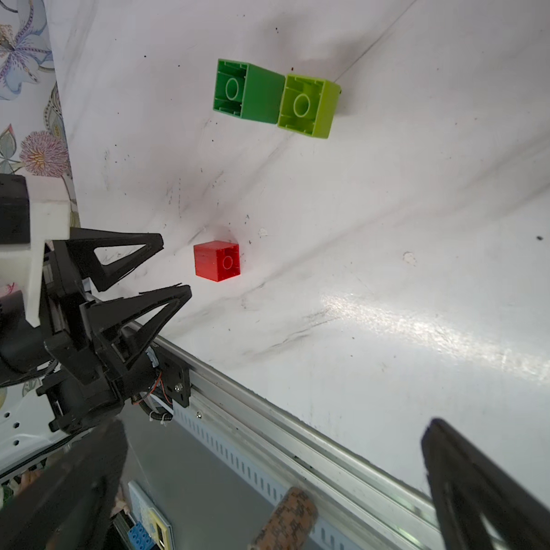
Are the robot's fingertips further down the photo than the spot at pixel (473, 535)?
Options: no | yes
no

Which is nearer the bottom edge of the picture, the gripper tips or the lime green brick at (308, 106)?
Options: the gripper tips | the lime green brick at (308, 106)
the gripper tips

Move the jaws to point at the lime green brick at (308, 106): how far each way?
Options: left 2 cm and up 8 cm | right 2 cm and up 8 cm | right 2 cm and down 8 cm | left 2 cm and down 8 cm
right 2 cm and up 8 cm

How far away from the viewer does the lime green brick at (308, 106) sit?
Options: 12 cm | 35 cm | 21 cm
21 cm

